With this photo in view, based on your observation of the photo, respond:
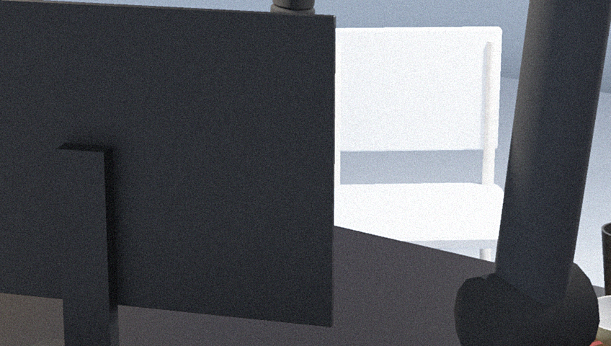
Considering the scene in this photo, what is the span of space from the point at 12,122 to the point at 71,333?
24.2 centimetres

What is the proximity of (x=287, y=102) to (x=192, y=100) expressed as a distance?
4.10 inches

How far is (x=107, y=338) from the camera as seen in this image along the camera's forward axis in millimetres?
1693

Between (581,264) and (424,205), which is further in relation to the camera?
(581,264)

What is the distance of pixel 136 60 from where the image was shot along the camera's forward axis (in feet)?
5.324

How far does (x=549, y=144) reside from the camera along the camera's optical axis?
1463mm

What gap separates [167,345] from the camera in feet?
6.060

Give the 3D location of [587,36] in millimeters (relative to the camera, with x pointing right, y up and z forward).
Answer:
(261, 126, 1422)

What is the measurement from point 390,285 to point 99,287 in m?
0.501

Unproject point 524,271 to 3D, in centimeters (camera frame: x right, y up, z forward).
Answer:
(21.6, -9.7, 151.7)

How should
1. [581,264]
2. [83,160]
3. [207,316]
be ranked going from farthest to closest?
[581,264] > [207,316] > [83,160]

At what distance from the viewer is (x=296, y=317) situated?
5.430 ft

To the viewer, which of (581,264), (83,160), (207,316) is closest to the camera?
(83,160)

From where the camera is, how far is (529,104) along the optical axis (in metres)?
1.462

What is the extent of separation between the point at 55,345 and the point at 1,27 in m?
0.399

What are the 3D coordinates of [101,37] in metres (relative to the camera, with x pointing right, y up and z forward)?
(-0.215, 0.143, 1.626)

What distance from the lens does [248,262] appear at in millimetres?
1652

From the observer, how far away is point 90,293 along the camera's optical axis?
5.522ft

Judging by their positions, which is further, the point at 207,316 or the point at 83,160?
the point at 207,316

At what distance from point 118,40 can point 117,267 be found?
255 mm

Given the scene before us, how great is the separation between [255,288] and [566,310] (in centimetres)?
33.8

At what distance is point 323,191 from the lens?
1.607m

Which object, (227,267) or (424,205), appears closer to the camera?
(227,267)
